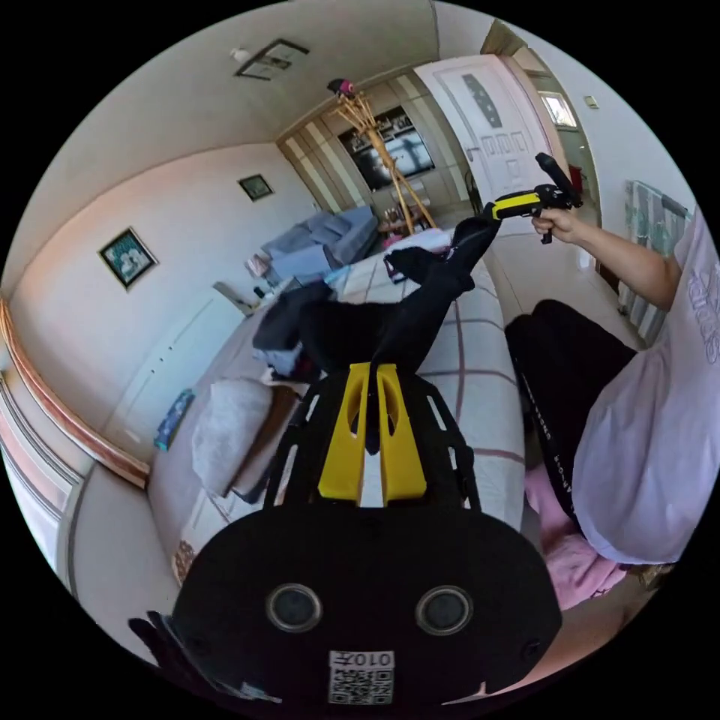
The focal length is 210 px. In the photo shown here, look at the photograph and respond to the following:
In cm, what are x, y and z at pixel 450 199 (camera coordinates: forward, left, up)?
(275.9, -151.2, 289.1)

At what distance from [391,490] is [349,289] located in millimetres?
1126

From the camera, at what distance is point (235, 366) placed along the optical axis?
4.201 feet

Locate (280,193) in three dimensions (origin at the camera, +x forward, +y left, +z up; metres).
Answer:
(2.573, 1.346, 2.823)

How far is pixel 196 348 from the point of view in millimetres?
1680

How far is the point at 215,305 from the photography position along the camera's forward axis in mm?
1859

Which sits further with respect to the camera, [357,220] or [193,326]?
[357,220]

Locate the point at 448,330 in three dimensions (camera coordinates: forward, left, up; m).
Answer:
(0.549, -0.238, 0.103)

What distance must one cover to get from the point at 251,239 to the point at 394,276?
246.4 centimetres

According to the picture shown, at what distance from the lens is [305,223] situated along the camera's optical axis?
2.801 meters

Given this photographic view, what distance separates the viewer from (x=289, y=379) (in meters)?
0.790

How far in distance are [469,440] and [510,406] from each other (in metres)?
0.117

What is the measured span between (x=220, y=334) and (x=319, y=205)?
3240 millimetres

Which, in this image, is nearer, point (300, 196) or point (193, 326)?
point (193, 326)

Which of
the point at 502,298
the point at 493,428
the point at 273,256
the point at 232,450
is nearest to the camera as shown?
the point at 493,428

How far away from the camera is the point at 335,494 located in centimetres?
6.1

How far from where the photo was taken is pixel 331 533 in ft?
0.148

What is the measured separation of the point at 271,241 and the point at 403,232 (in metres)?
1.710

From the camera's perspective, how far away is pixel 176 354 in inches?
59.49

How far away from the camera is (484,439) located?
341mm

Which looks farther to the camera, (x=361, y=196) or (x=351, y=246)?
(x=361, y=196)

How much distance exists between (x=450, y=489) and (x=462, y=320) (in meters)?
0.575

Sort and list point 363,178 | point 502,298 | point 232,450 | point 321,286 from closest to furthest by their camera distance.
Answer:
1. point 232,450
2. point 321,286
3. point 502,298
4. point 363,178
